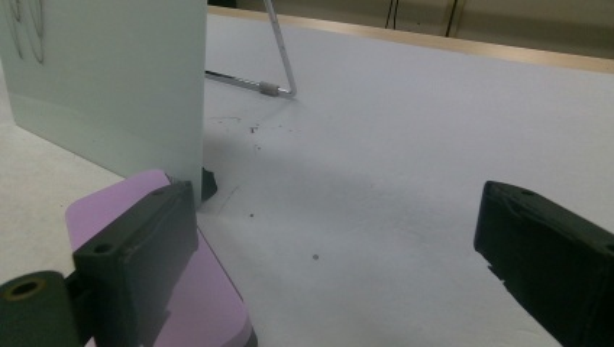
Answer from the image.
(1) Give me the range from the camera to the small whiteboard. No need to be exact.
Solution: 0.19 m
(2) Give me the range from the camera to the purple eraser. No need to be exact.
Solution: 0.12 m
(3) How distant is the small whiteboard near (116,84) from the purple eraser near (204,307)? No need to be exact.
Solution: 0.15 m
